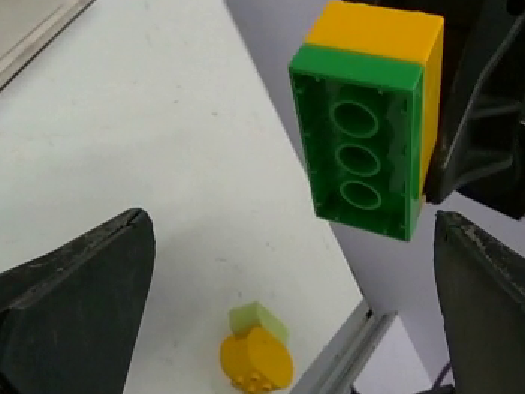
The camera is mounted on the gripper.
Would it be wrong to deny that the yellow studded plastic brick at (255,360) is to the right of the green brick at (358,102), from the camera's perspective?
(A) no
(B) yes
(A)
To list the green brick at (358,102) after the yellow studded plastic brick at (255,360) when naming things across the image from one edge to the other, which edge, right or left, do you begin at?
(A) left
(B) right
(A)
